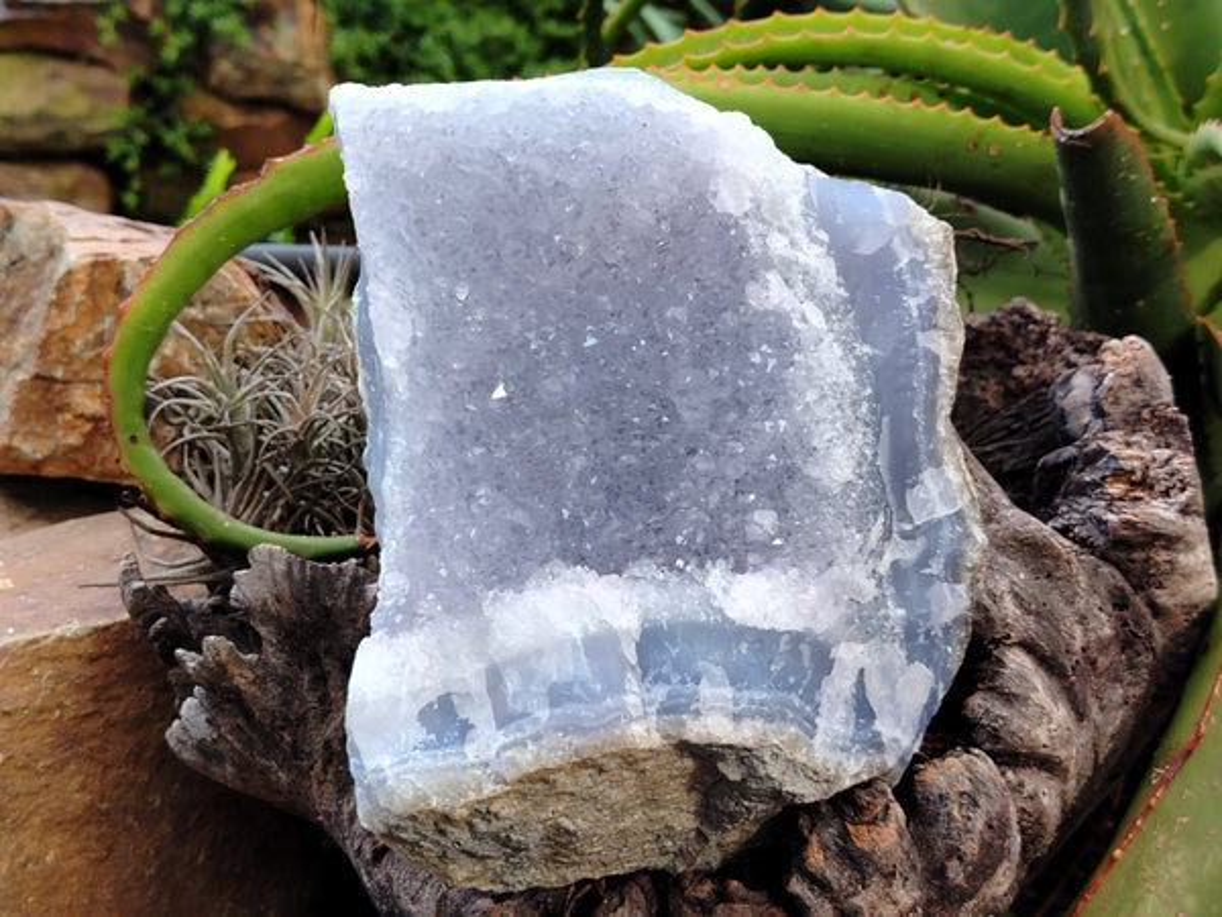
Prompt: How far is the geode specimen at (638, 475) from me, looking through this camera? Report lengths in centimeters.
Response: The geode specimen at (638, 475) sits 37.8 cm from the camera.

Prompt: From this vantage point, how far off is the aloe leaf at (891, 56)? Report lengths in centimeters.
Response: In camera coordinates, the aloe leaf at (891, 56) has a depth of 55.3 cm.

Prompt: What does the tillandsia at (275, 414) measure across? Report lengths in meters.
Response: To fit around the tillandsia at (275, 414), the fingers should spread 0.083 m.

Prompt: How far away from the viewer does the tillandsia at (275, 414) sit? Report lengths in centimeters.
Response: Seen from the camera, the tillandsia at (275, 414) lies at a depth of 55.3 cm.

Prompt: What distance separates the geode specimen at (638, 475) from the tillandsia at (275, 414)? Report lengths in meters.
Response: The estimated distance from the tillandsia at (275, 414) to the geode specimen at (638, 475) is 0.206 m.

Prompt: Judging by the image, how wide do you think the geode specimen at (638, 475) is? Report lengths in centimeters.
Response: Width-wise, the geode specimen at (638, 475) comes in at 12.2 cm.

